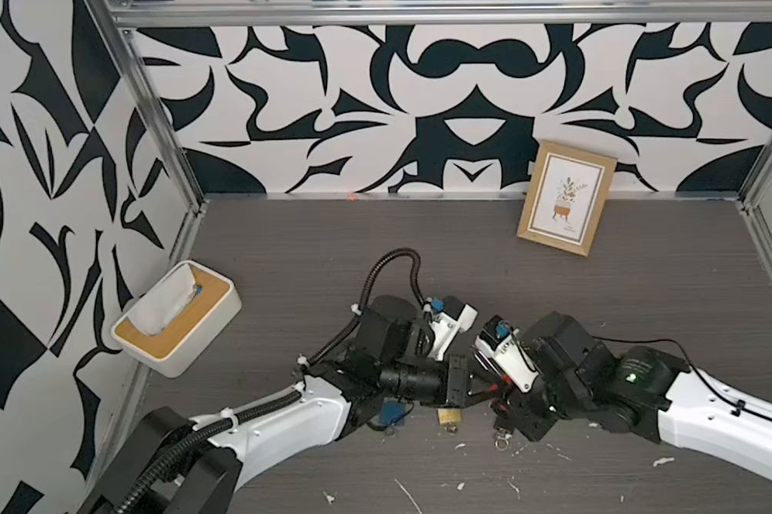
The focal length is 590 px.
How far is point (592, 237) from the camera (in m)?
1.12
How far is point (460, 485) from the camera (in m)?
0.86
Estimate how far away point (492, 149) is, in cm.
117.3
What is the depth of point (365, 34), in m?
1.01
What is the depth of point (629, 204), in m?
1.27
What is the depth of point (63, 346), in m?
0.87
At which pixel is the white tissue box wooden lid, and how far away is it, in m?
(162, 330), 0.973 m
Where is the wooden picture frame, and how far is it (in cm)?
(568, 195), 111.6 cm
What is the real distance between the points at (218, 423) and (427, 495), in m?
0.45
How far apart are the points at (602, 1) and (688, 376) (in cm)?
68.0
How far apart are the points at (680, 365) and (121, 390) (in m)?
0.91
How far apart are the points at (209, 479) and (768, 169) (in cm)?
118.6
